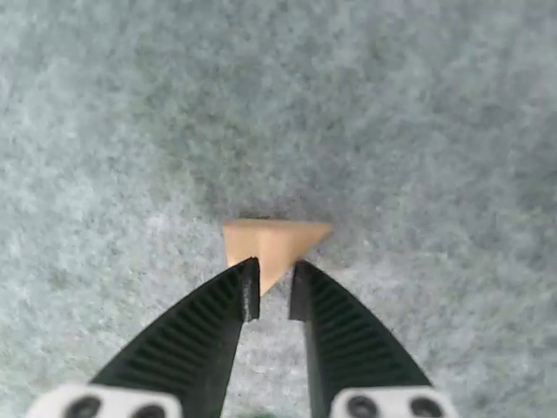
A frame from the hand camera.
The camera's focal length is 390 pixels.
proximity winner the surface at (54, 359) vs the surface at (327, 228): The surface at (327, 228)
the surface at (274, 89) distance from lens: 113 millimetres
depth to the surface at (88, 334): 164 millimetres
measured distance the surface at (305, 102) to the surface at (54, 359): 156 millimetres
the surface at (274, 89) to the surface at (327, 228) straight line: 45 millimetres
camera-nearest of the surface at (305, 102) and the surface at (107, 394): The surface at (107, 394)
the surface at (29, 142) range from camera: 135 millimetres
